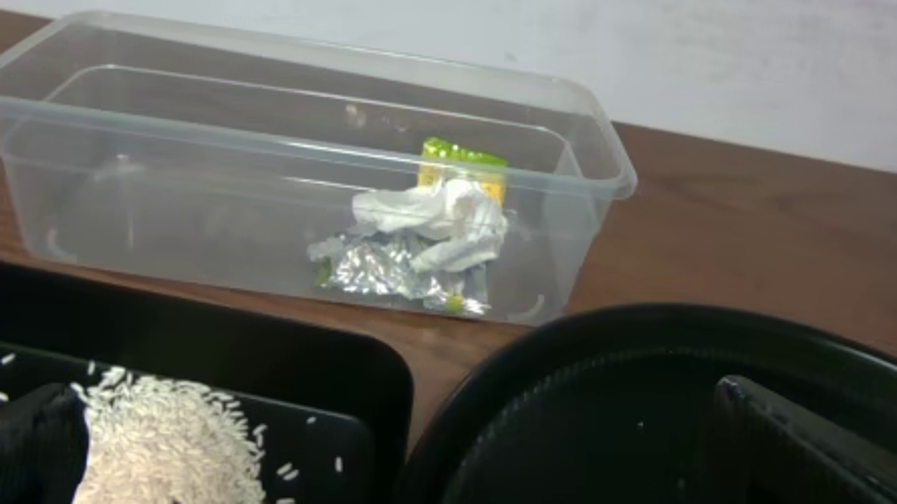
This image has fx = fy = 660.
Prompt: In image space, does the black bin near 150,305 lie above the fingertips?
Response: yes

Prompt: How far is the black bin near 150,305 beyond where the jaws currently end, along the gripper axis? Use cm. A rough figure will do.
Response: 16

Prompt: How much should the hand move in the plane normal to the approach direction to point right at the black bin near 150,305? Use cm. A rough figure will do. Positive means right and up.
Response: [-10, -10]

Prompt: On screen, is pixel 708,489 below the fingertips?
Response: yes

